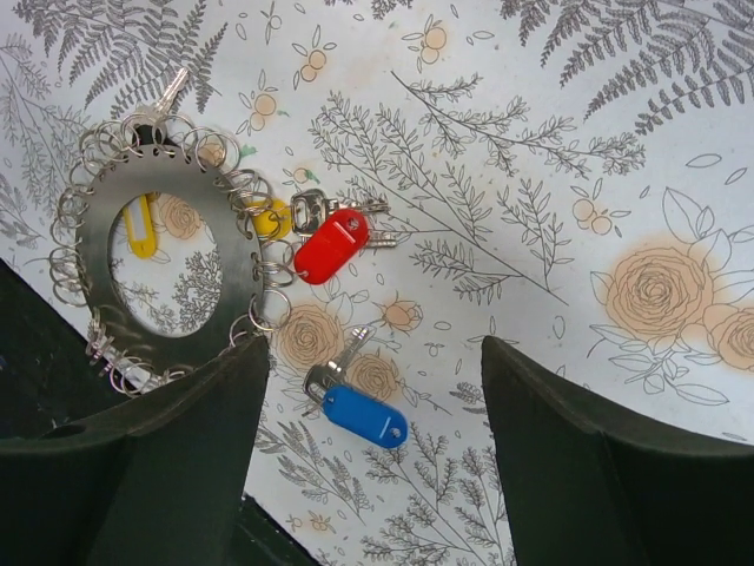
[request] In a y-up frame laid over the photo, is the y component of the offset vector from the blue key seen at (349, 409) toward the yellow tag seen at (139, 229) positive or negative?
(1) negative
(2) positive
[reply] 2
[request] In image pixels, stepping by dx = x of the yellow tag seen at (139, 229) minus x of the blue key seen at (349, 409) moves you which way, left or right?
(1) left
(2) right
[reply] 1
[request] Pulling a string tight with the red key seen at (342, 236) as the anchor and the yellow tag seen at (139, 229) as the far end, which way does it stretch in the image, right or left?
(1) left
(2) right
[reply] 1
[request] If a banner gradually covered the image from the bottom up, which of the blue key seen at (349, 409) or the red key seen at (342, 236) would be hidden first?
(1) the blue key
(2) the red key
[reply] 1
